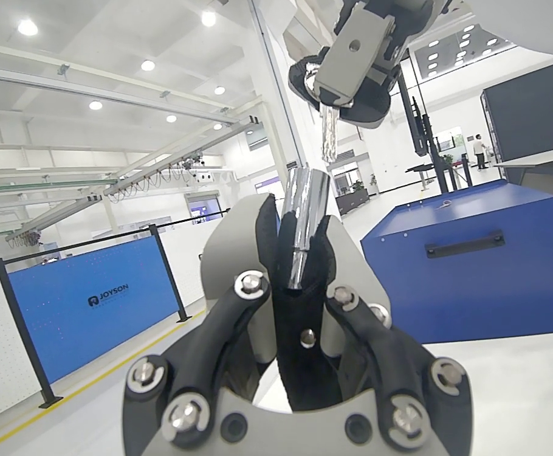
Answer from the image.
Input: Pixel [120, 224] and pixel [171, 37]: which is further from the camera? Use a full sentence.
Output: Between pixel [120, 224] and pixel [171, 37], the more distant from the lens is pixel [120, 224].
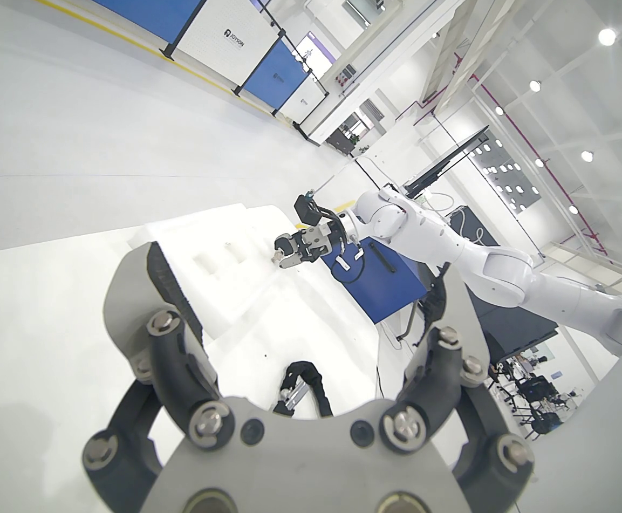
Input: Pixel [264, 30] and pixel [188, 132]: which is further from the camera? Use a full sentence.
Output: Between pixel [264, 30] and pixel [188, 132], the more distant from the lens is pixel [264, 30].
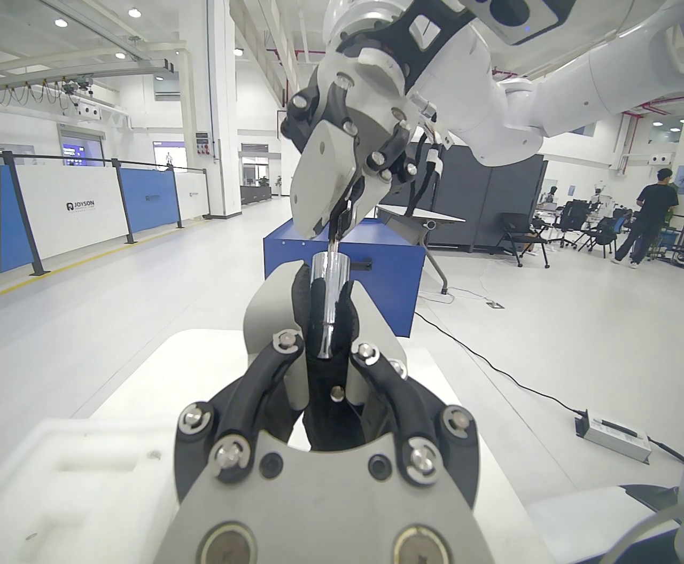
Input: Pixel [54, 376] and pixel [499, 316]: which is further from the camera? Use a full sentence.
Output: Between pixel [54, 376] and pixel [499, 316], the more distant from the lens is pixel [499, 316].
